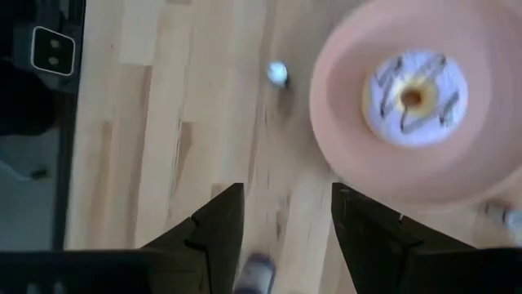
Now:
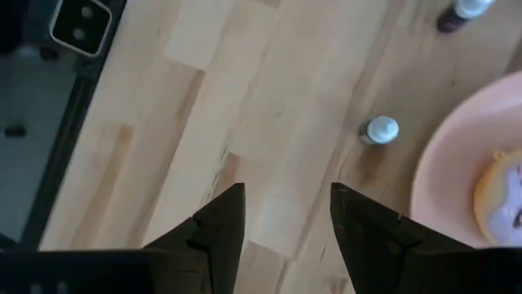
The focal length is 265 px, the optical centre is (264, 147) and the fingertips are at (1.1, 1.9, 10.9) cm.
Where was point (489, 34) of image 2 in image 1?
out of view
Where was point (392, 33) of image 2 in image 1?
out of view
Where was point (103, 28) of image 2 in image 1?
[71, 51]
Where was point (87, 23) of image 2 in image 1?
[58, 51]
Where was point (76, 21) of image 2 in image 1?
[49, 52]
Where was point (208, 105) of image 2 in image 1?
[160, 90]
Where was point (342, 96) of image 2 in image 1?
[253, 57]
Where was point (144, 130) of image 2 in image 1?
[119, 121]
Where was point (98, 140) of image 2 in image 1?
[89, 137]
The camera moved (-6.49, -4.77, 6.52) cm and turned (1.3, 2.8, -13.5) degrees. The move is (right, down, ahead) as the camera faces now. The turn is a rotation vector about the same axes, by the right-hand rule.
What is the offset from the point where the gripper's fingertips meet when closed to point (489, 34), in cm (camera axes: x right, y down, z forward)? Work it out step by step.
Same point in image 1: out of view, so can't triangulate
Estimated depth ~ 19.8 cm
Right of the camera ~ 17.0 cm
Down from the camera ~ -8.5 cm
From the fingertips = (right, down, depth) - fingertips = (17.0, -8.5, 19.8) - (1.1, 1.9, 10.9) = (15.9, -10.4, 8.9) cm
Between the fingers? no
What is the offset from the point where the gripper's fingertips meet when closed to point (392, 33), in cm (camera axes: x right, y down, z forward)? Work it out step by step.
Same point in image 1: out of view, so can't triangulate
Estimated depth ~ 20.6 cm
Right of the camera = (x - centre x) * depth / focal length = (392 - 264) * 20.6 / 265 = 10.0 cm
Down from the camera = (y - centre y) * depth / focal length = (33 - 147) * 20.6 / 265 = -8.9 cm
From the fingertips = (right, down, depth) - fingertips = (10.0, -8.9, 20.6) - (1.1, 1.9, 10.9) = (8.9, -10.8, 9.7) cm
Between the fingers? no
